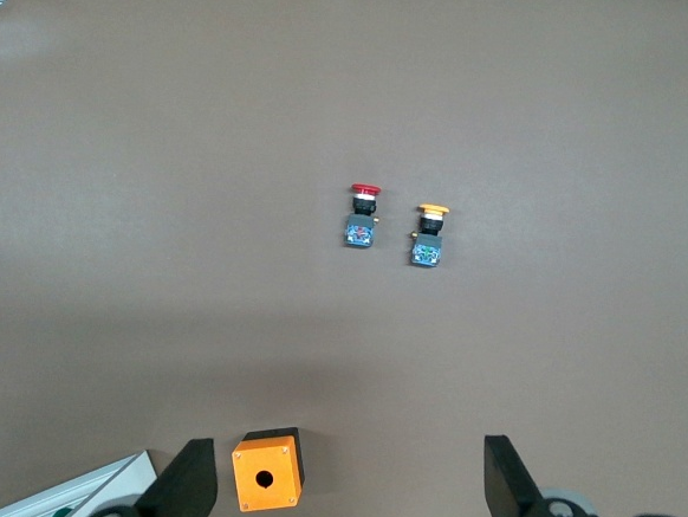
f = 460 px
fingertip plane to the red-capped pushbutton: 17.1 in
